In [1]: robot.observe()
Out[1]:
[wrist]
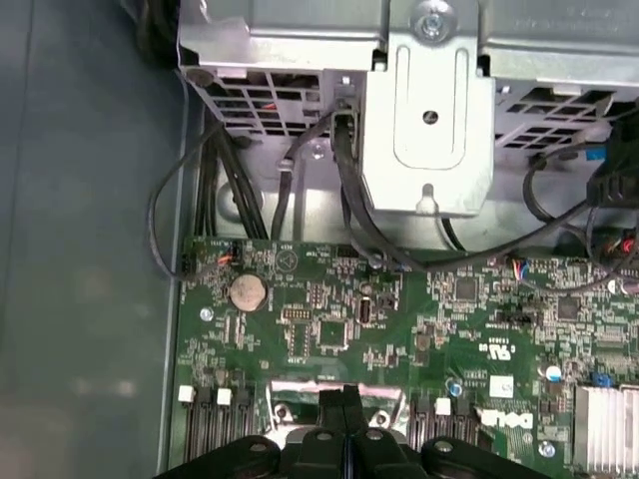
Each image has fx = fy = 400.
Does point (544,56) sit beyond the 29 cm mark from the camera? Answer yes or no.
no
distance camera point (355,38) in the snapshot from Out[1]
roughly 14.9 cm
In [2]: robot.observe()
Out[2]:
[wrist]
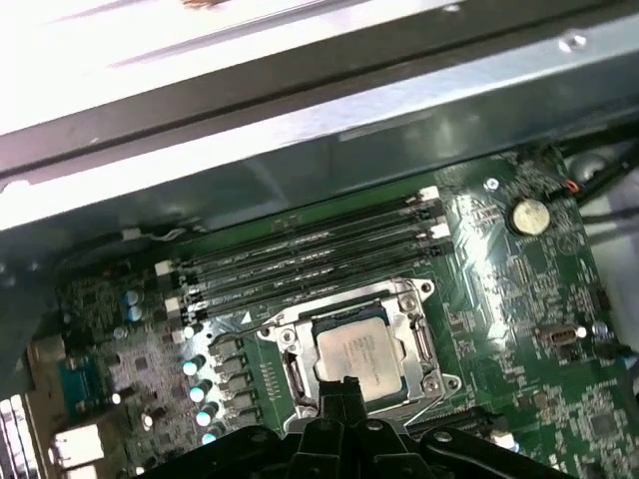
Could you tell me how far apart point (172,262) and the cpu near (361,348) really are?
roughly 11.2 cm
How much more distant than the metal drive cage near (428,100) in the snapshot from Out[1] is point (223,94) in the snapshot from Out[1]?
roughly 3.4 cm
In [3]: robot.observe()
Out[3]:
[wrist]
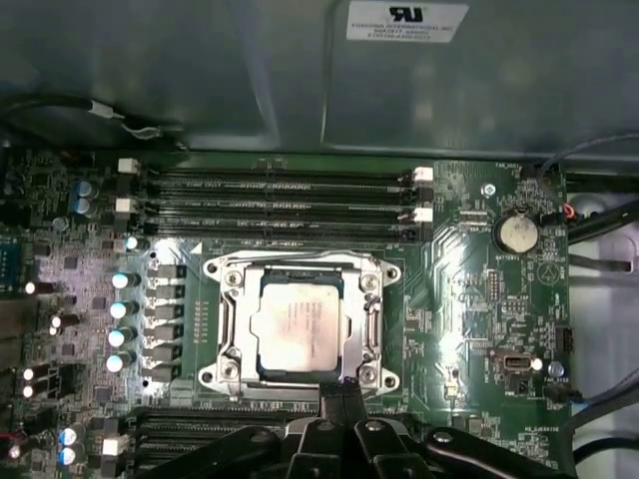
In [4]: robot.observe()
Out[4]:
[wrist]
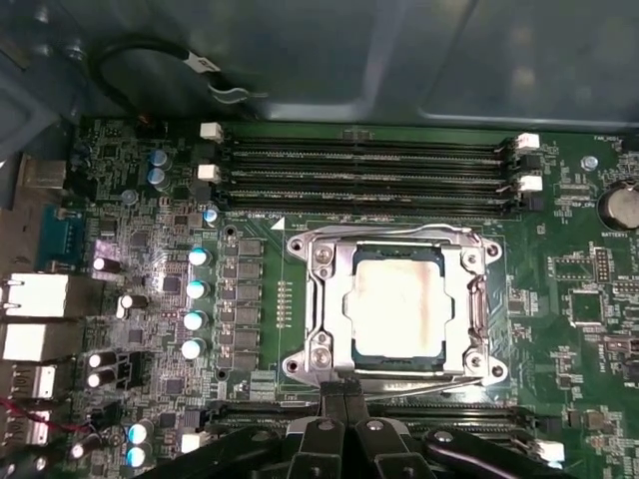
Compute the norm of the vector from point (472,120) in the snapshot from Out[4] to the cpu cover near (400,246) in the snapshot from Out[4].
roughly 7.3 cm
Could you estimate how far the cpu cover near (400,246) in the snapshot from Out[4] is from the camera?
roughly 18.5 cm
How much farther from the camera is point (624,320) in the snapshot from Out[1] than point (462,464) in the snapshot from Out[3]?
12.2 cm
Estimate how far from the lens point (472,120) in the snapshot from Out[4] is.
roughly 19.4 cm
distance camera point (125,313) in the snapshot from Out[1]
roughly 17.1 cm
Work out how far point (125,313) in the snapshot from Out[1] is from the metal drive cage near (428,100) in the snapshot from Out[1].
roughly 15.2 cm
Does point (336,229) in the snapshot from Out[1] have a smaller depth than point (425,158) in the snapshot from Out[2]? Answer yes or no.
no
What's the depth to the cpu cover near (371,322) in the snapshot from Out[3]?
roughly 20.0 cm
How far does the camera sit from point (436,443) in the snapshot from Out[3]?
roughly 10.5 cm
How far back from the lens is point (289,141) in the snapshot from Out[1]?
roughly 24.2 cm
